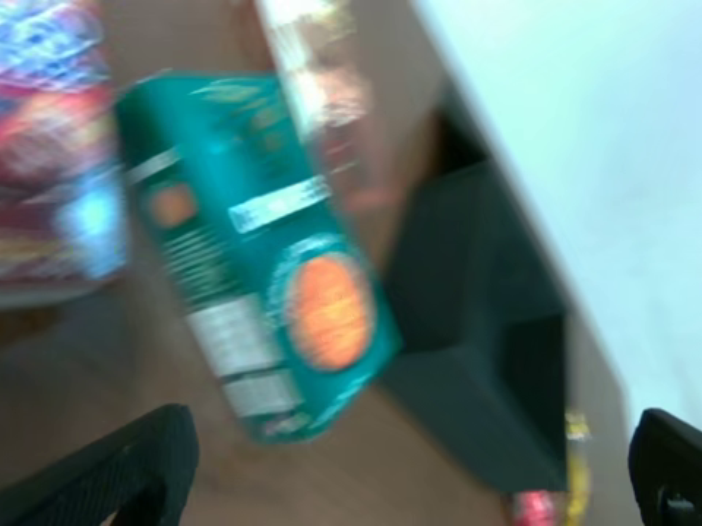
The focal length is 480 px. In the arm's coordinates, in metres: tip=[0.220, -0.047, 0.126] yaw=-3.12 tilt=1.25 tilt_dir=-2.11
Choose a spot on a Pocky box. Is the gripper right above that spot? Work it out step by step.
Pocky box: pixel (291, 322)
Where the gripper would land: (62, 458)
Offset right in the picture ≈ 0.058 m
Offset up in the picture ≈ 0.060 m
Picture right, in the arm's axes = (cos(yaw), sin(yaw)) = (cos(-3.12), sin(-3.12)) = (-1.000, -0.022)
Picture up, in the arm's axes = (-sin(yaw), cos(yaw)) = (0.022, -1.000)
Move = offset right · picture right + offset up · picture up = 0.058 · (-1.000, -0.022) + 0.060 · (0.022, -1.000) = (-0.057, -0.061) m
New position = tip + move = (0.220, -0.047) + (-0.057, -0.061) = (0.163, -0.108) m
Distance to move = √((-0.057)² + (-0.061)²) = 0.083 m
Lined up (within 0.02 m)? 0.083 ≥ 0.02, so no
